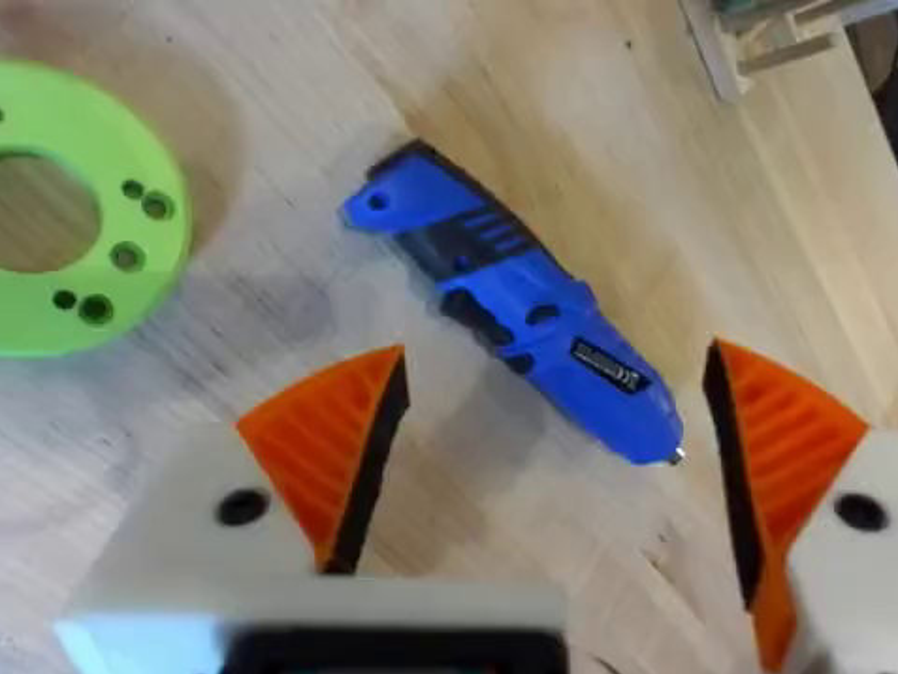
Prompt: Would you mind estimating how wide the screwdriver is?
Response: 1.8 inches, roughly.

Prompt: Range to the screwdriver?
Response: I'd estimate 11.2 inches.

